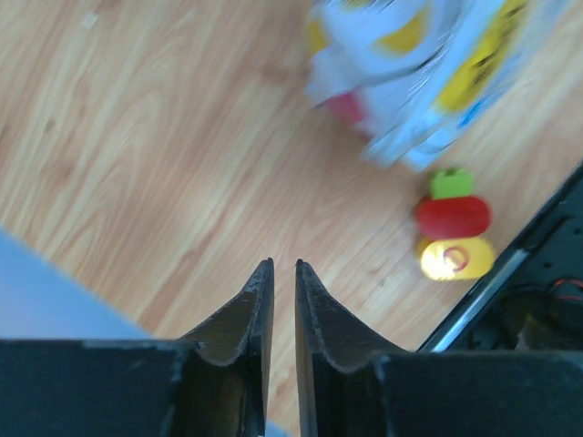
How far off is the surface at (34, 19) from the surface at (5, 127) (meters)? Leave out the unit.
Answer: 0.121
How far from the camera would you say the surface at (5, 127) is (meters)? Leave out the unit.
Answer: 0.436
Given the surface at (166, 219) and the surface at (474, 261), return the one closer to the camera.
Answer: surface at (474, 261)
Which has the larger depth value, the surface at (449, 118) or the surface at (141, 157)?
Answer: surface at (141, 157)
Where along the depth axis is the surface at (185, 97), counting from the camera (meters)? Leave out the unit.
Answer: 0.400
